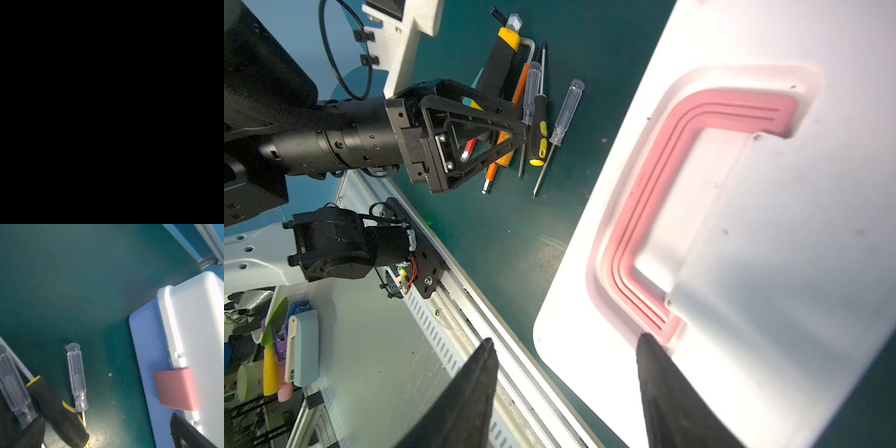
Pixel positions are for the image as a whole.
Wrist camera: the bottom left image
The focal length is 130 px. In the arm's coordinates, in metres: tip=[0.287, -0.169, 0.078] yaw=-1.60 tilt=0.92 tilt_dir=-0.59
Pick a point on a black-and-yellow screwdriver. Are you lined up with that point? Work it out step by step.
Black-and-yellow screwdriver: pixel (56, 404)
Spot straight below the gripper: (74, 404)
Error right in the image: about -0.022 m
Error up in the image: about 0.003 m
Image right, in the arm's axes = (cos(yaw), sin(yaw)) = (cos(-1.60), sin(-1.60)) = (-0.029, -1.000)
Image up, in the arm's axes = (-sin(yaw), cos(yaw)) = (1.000, -0.029)
Move = error right * image right + error up * image up = -0.022 * (-0.029, -1.000) + 0.003 * (1.000, -0.029) = (0.004, 0.022) m
Goal = tip + move = (0.287, -0.169) + (0.004, 0.022) = (0.291, -0.147) m
Distance to move = sqrt(0.004^2 + 0.022^2) = 0.022 m
Lined up (within 0.02 m)? 0.022 >= 0.02, so no
